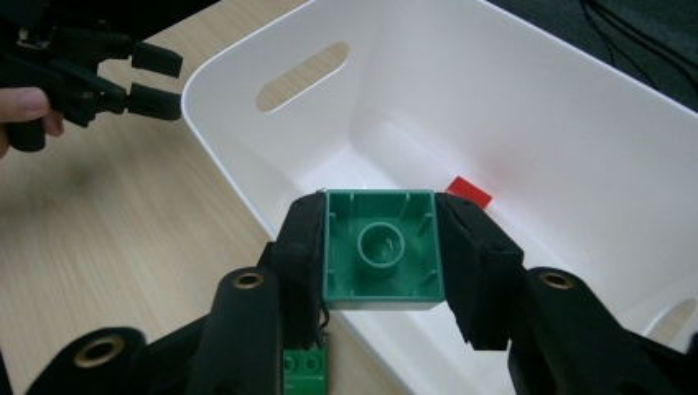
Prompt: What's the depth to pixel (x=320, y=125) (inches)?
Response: 12.1 inches

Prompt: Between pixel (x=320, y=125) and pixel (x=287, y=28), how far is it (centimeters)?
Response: 9.5 centimeters

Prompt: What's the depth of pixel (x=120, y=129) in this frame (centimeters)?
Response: 38.2 centimeters

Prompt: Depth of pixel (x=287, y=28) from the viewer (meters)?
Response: 0.224 meters

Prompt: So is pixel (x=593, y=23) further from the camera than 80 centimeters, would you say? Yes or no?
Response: yes

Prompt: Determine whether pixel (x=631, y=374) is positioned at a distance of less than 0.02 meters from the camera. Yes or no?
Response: no

